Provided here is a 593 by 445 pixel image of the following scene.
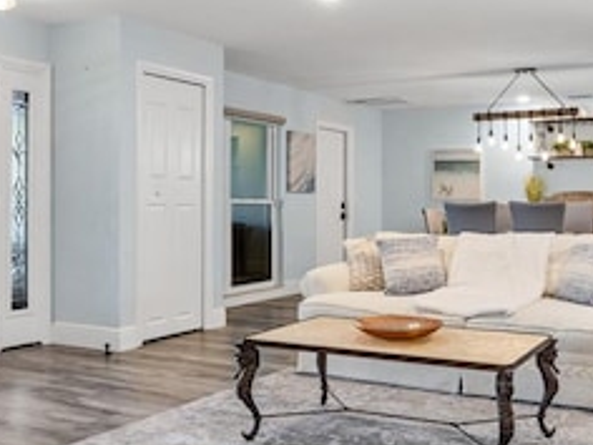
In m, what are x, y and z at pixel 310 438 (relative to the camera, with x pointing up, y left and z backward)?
(-0.98, -0.07, -3.51)

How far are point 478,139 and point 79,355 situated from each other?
6.16m

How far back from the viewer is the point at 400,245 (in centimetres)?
515

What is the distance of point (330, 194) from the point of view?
9.41 meters

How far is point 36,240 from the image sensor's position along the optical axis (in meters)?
5.80

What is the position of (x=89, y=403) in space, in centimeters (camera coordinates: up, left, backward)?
(-95, 108, -421)

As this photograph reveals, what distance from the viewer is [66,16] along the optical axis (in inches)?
216

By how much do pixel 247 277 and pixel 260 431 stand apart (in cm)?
456

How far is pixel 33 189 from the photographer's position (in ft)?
18.9

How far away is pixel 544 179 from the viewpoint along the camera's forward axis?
965 centimetres

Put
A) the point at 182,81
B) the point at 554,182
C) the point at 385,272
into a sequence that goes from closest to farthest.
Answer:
1. the point at 385,272
2. the point at 182,81
3. the point at 554,182

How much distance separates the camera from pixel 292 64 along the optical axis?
7111mm

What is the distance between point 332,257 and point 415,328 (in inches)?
243

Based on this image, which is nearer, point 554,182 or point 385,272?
point 385,272

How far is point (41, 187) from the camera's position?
5784mm

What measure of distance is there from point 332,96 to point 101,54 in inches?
164

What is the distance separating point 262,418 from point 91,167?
8.59 feet

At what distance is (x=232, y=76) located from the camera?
25.3 ft

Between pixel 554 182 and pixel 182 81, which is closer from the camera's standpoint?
pixel 182 81

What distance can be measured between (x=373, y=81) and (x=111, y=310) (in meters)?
3.92

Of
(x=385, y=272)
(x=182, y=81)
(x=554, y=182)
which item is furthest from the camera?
(x=554, y=182)

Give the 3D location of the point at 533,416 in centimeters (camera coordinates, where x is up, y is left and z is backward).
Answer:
(-96, -119, -376)
